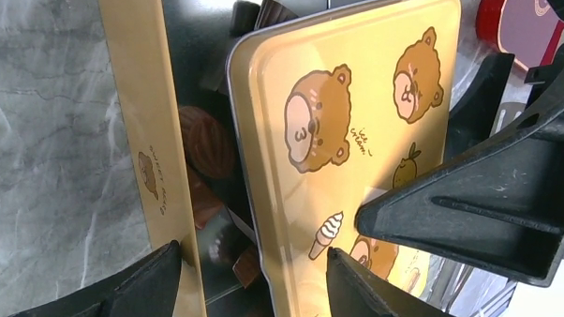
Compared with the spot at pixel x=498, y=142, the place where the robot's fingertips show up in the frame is lower.
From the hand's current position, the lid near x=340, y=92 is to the right.
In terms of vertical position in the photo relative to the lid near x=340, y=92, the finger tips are further down.
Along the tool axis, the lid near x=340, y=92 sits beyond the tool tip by 4cm.
